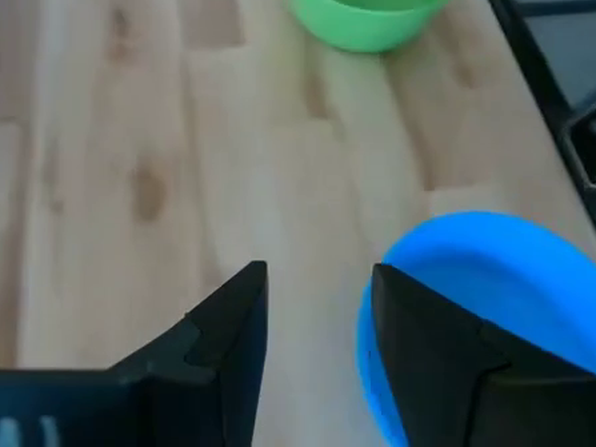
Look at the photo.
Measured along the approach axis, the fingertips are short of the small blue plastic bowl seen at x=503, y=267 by 10.1 centimeters.
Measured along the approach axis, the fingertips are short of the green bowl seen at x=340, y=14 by 17.5 centimeters.
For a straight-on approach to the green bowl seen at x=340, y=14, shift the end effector 1.9 centimeters to the right and 7.8 centimeters up.
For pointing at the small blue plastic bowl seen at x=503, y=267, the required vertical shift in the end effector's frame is down.
